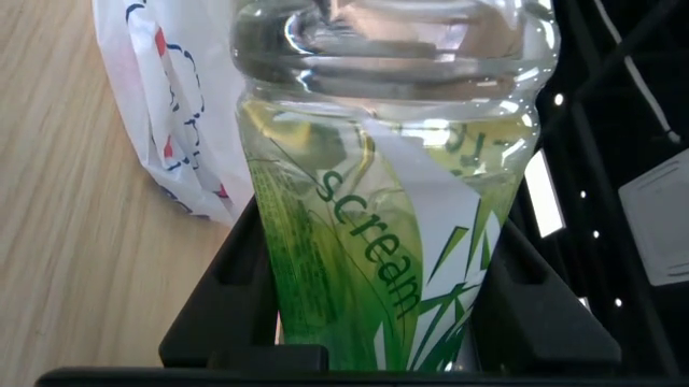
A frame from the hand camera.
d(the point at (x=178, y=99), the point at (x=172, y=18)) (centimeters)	4.0
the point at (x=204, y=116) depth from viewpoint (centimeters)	21.0
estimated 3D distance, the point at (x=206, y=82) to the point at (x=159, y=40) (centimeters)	4.5
